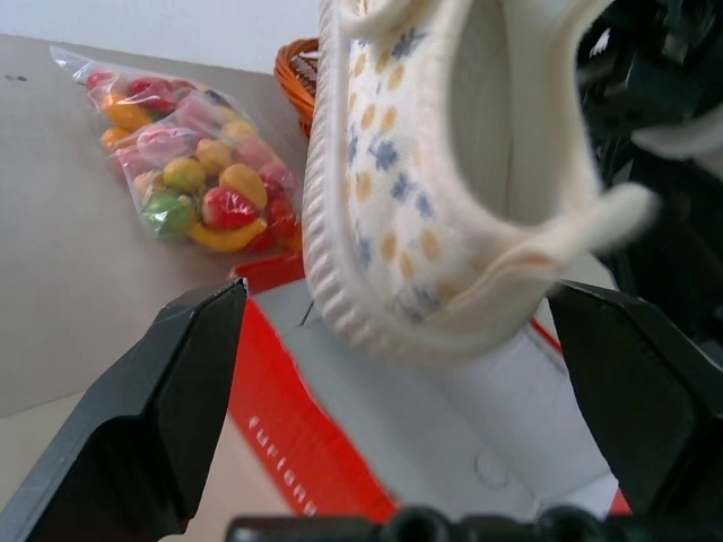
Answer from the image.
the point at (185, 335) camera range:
7cm
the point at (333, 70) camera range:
12cm
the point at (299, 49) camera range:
41cm
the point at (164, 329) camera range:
7cm
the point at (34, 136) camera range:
29cm
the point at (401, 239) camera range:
9cm
